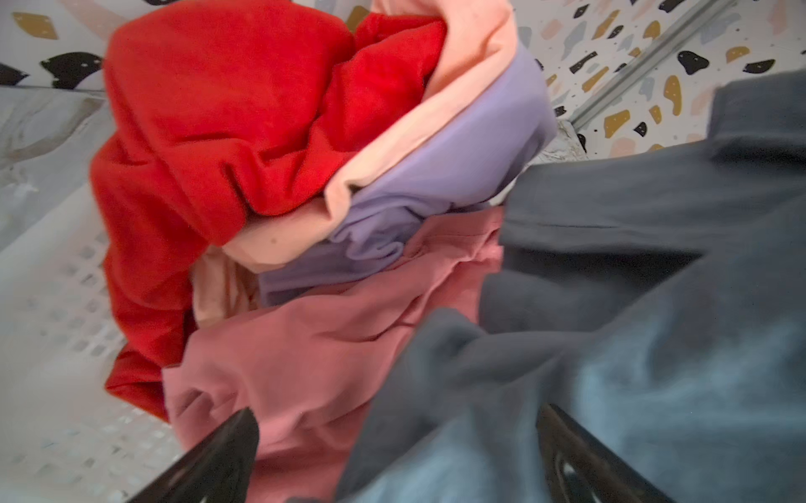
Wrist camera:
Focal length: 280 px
Prompt: With 12 o'clock as straight ahead, which is closer to the direction of the cloth at pixel 250,112 for a viewer at the camera looking where it looks: 3 o'clock or 9 o'clock?
Response: 9 o'clock.

Prompt: Does the white perforated plastic basket at pixel 85,447 appear somewhere other than left of the photo's centre?
Response: No.

Prompt: Turned upside down by a half turn, would the image show the white perforated plastic basket at pixel 85,447 in its right half?
Response: Yes.

